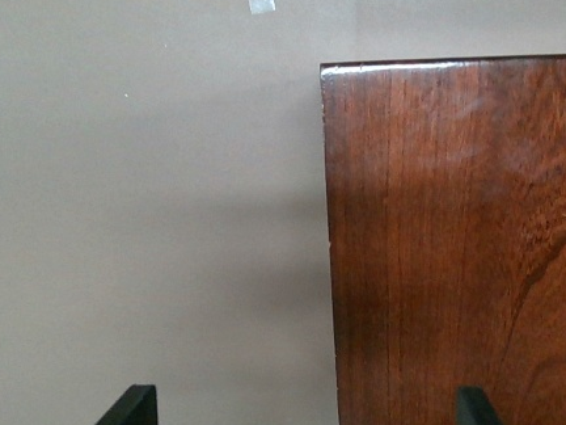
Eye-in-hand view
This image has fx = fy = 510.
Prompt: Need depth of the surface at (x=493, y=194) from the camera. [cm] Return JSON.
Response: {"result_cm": 30.9}

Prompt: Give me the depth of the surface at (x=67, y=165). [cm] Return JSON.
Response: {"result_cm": 54.7}

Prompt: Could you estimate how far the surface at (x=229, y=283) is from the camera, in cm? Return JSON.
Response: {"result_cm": 56.1}

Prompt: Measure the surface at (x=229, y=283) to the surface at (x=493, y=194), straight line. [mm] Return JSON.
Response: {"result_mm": 327}

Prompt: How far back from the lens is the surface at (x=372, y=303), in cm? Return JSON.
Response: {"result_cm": 33.3}

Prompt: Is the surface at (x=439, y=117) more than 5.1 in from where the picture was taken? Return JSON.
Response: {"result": true}

